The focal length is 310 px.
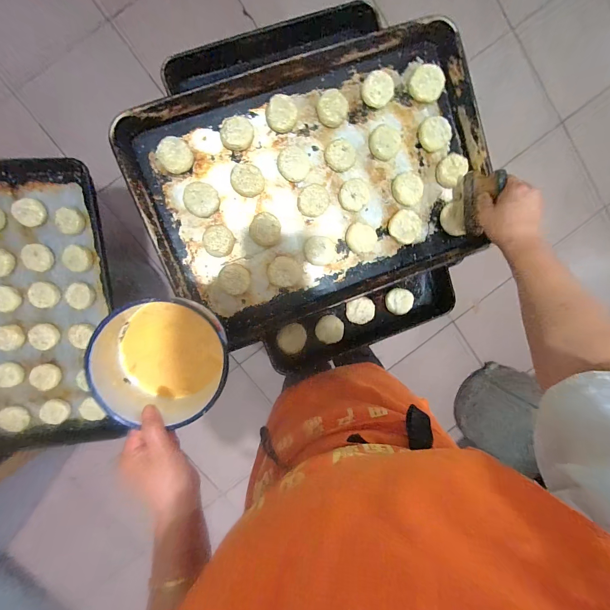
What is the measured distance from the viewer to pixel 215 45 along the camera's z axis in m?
0.55

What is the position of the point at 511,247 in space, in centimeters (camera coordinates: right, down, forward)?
(27.5, -7.7, 41.7)

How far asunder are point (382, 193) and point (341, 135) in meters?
0.13

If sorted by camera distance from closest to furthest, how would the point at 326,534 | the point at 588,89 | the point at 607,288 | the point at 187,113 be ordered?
the point at 326,534 → the point at 187,113 → the point at 588,89 → the point at 607,288

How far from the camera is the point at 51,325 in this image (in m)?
0.70

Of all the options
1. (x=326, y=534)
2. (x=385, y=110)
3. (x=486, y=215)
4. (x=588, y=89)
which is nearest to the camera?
(x=326, y=534)

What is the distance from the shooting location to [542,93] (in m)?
1.13

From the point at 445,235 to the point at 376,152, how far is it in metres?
0.21

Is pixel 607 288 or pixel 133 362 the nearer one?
pixel 133 362

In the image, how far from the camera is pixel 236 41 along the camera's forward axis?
55.1 centimetres

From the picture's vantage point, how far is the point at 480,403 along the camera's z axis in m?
1.25

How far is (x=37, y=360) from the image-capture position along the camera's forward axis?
725mm

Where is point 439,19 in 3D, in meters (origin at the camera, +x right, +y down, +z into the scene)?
(0.225, -0.478, 0.524)

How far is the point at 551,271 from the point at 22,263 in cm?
96.6

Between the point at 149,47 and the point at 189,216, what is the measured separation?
102.2cm

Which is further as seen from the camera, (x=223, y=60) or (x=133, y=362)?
(x=223, y=60)

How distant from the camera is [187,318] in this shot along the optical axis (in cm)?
42.7

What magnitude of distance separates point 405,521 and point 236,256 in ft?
1.60

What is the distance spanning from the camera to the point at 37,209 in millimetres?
656

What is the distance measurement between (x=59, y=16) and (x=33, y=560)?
1.71 meters

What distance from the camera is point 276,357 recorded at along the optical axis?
0.63 metres

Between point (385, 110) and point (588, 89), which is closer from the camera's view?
point (385, 110)

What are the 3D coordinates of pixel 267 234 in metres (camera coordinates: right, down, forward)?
(-0.066, -0.124, 0.555)
